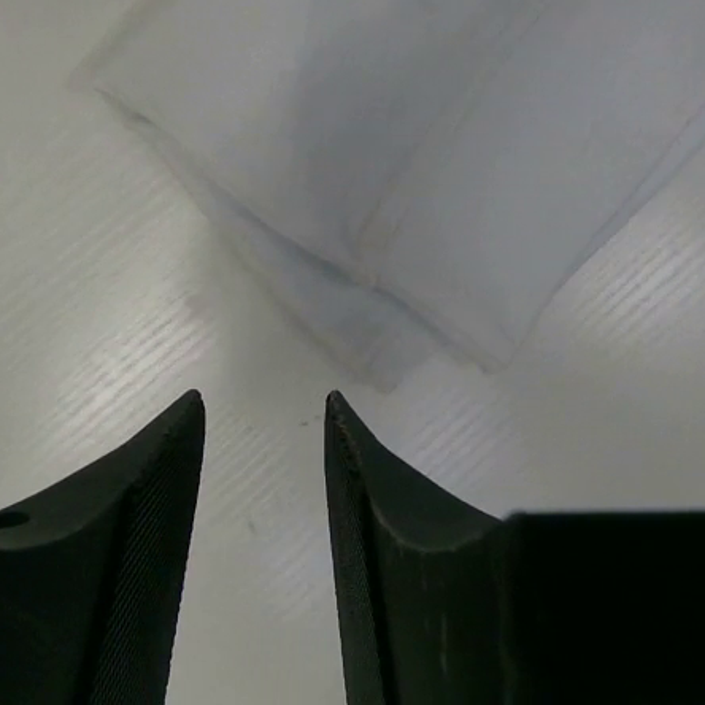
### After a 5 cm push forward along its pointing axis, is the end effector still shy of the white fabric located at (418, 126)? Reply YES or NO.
YES

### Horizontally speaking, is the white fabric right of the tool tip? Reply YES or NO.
YES

